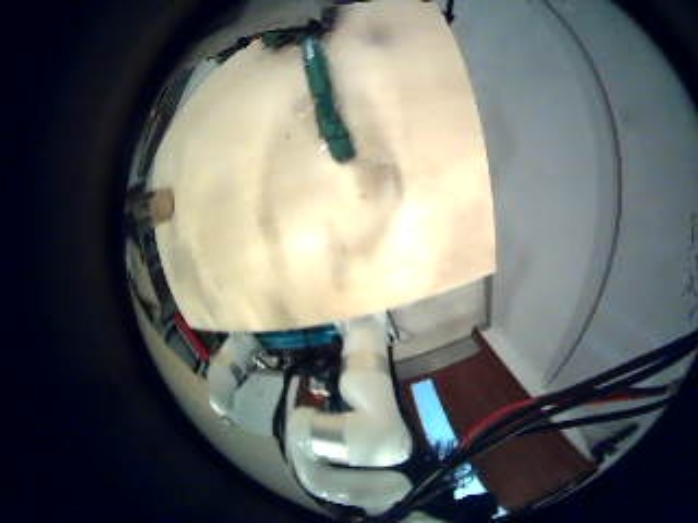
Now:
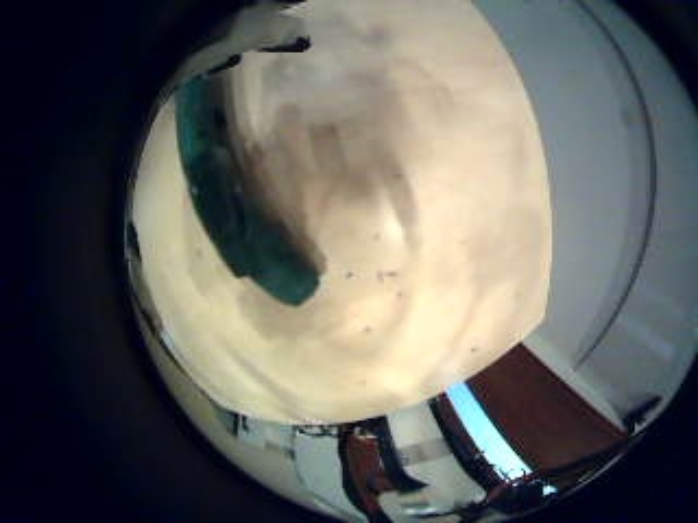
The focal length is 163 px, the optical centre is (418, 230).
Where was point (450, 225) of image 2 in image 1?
[417, 154]
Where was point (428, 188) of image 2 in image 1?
[411, 136]
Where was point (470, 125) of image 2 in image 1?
[434, 117]
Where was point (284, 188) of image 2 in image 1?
[356, 122]
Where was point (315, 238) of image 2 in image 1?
[362, 142]
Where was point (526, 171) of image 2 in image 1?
[466, 143]
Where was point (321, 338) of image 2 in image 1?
[340, 194]
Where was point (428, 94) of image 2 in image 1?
[418, 103]
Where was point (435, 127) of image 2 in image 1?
[418, 115]
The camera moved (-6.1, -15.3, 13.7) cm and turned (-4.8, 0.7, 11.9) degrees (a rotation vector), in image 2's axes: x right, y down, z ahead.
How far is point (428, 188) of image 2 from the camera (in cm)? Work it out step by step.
In image 1: (411, 136)
Lens distortion: too large to triangulate
Depth ≈ 11.7 cm
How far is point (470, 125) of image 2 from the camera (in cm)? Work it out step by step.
In image 1: (434, 117)
Lens distortion: too large to triangulate
Depth ≈ 11.4 cm
